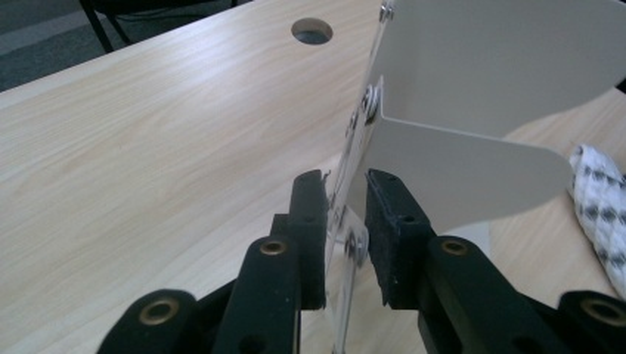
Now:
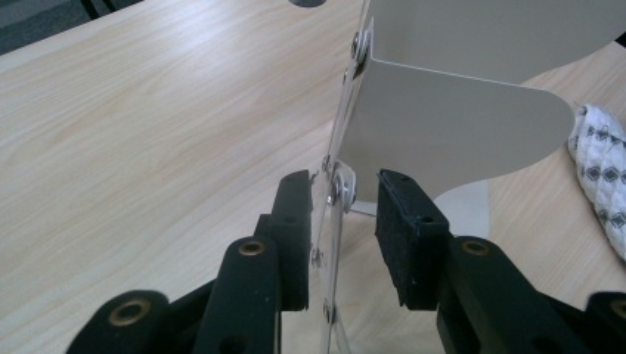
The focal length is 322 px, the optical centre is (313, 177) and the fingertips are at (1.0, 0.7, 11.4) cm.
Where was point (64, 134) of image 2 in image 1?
[73, 165]
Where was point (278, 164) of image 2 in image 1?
[283, 197]
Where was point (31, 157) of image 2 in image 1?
[40, 186]
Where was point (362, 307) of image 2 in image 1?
[364, 346]
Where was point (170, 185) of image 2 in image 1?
[176, 216]
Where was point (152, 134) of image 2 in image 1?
[160, 166]
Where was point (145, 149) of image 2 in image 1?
[152, 181]
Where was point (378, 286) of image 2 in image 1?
[380, 324]
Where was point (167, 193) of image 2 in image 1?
[173, 225]
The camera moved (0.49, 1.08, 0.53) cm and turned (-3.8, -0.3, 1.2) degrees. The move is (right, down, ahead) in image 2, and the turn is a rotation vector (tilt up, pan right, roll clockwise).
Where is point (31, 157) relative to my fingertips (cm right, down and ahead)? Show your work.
Match in image 1: (40, 186)
Lens distortion: small, but the parallax is too slight for a reliable depth
Estimated depth ≈ 25.0 cm
Right of the camera ≈ -22.2 cm
Down from the camera ≈ -1.6 cm
From the fingertips = (right, down, depth) - fingertips = (-22.2, -1.6, 25.0) - (1.0, 0.7, 11.4) = (-23.2, -2.3, 13.6) cm
Would the fingertips close on that exact spot? no
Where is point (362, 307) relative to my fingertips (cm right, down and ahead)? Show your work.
Match in image 1: (364, 346)
Lens distortion: small
With the camera's turn undone = (364, 346) rotated by (3.8, 0.3, -1.2) degrees = (367, 319)
Shift in y = 319 - 307 = 12 px
Pixels from centre = 319 - 177 = 142 px
Depth = (focal length × move down - pixels from centre × move ahead) / shift = (322 × 1.08 - 142 × 0.53) / 12 = (347.76 - 75.26) / 12 = 272.5 / 12 = 22.7 cm
Right of the camera = (x - centre x) × depth / focal length = (362 - 313) × 22.7 / 322 = 3.5 cm
Down from the camera = (y - centre y) × depth / focal length = (307 - 177) × 22.7 / 322 = 9.2 cm
From the fingertips = (right, down, depth) - fingertips = (3.5, 9.2, 22.7) - (1.0, 0.7, 11.4) = (2.5, 8.5, 11.3) cm
Would the fingertips close on that exact spot? no
